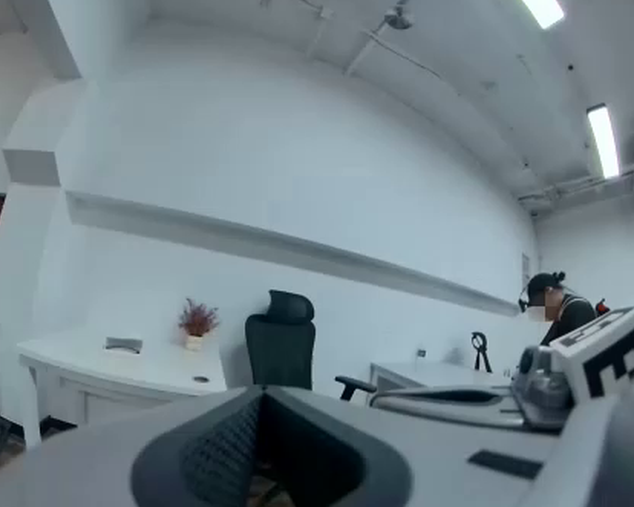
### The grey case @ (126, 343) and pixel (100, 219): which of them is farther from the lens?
My answer is pixel (100, 219).

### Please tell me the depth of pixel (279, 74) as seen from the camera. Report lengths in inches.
It's about 58.8 in away.

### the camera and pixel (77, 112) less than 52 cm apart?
no

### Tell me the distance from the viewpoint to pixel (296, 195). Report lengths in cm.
Roughly 137.8 cm.

